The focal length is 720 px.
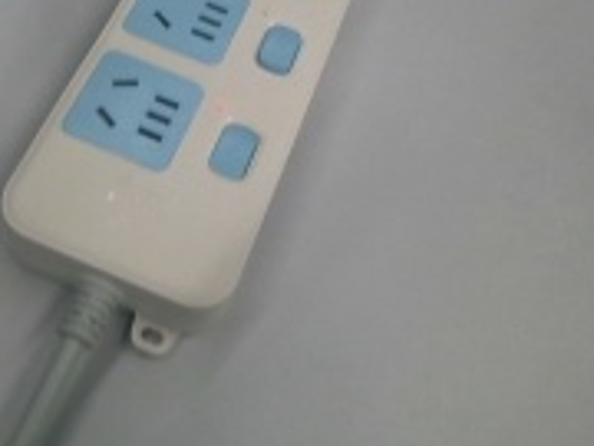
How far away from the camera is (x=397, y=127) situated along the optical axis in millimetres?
269

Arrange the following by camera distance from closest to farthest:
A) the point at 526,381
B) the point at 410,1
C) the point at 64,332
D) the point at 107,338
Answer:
the point at 64,332, the point at 107,338, the point at 526,381, the point at 410,1

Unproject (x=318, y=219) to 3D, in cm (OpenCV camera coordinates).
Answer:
(0.7, -0.1, 24.6)

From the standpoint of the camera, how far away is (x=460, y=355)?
9.40 inches

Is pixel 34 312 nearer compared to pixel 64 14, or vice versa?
pixel 34 312

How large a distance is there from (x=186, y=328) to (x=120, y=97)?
0.237ft

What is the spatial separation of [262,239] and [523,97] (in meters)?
0.125

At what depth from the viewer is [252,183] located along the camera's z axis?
8.36 inches

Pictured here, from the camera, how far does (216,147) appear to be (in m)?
0.214

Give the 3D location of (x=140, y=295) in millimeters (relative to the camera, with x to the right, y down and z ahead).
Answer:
(-44, 20, 197)

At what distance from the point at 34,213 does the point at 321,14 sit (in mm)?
119

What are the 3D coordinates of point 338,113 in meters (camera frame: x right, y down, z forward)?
(0.015, -0.040, 0.265)

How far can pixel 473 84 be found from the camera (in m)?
0.285

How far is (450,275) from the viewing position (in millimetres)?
249

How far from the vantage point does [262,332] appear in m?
0.225

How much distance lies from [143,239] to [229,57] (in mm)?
69

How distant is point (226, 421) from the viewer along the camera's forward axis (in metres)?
0.213

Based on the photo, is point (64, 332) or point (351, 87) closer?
point (64, 332)

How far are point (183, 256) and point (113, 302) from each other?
23 mm

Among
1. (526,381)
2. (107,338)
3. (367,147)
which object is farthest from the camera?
(367,147)

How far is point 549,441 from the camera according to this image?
23.5 centimetres

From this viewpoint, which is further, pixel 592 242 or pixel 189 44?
pixel 592 242

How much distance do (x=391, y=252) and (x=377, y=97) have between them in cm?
6.2
